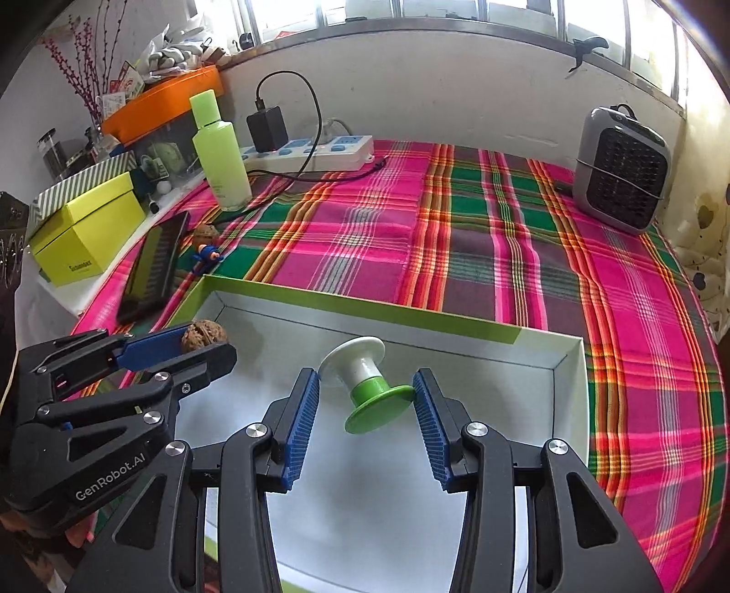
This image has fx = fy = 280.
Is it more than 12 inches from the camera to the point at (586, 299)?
no
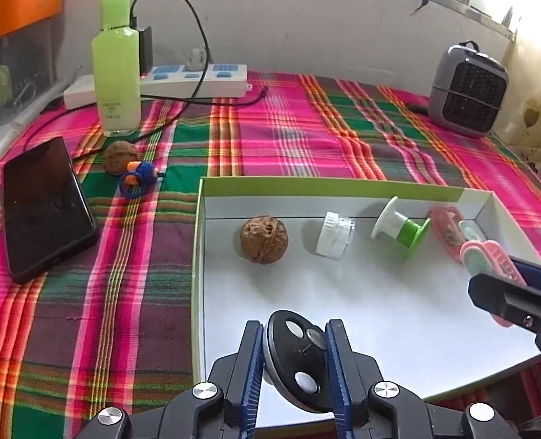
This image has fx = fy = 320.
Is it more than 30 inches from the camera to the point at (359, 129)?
no
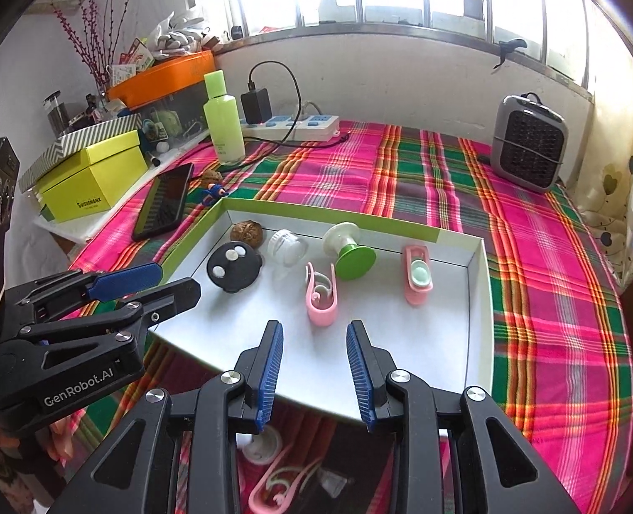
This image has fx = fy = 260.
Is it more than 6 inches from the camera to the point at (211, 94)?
yes
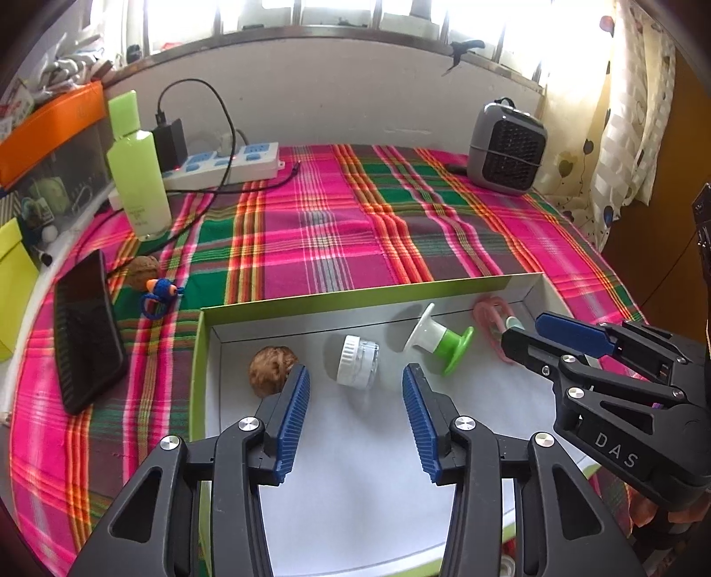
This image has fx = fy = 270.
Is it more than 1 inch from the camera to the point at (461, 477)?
yes
